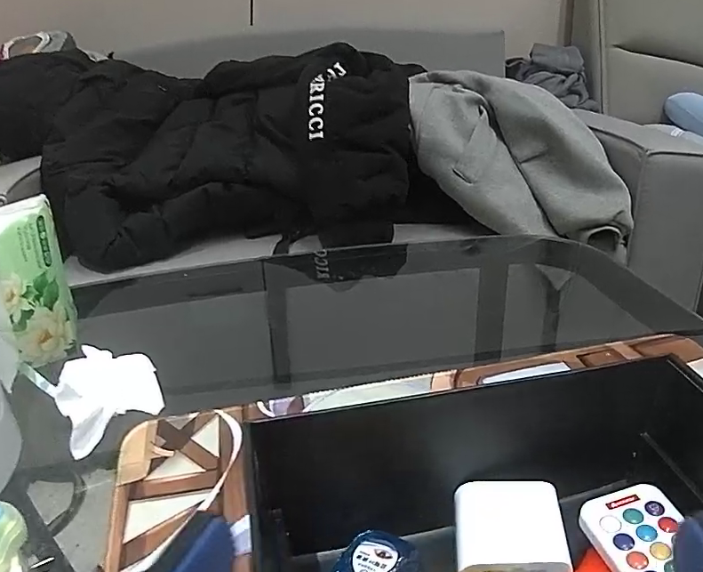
1. distance camera point [286, 375]
a) 34.8 cm
b) 68.2 cm
a
2. What's the distance to point [464, 79] from the camera position?
a) 44.1 cm
b) 88.3 cm
c) 62.4 cm
b
3. distance from camera to point [687, 20]?
a) 125.6 cm
b) 195.1 cm
c) 80.8 cm
a
4. Tell me the distance from the camera to point [407, 107].
a) 82.0 cm
b) 39.0 cm
c) 56.5 cm
a
5. Is point [423, 48] or is point [148, 540] the farther one from the camera?
a) point [423, 48]
b) point [148, 540]
a
